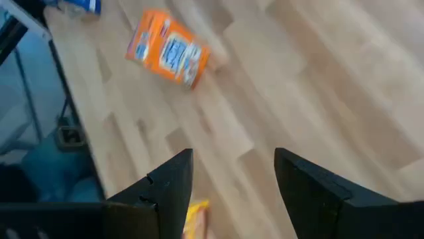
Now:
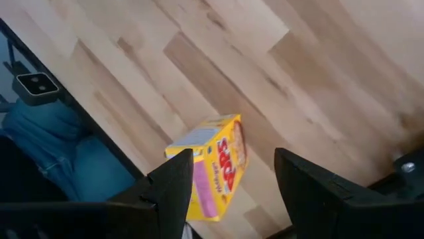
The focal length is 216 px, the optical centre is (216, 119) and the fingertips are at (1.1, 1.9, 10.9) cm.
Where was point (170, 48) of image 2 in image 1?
[170, 137]
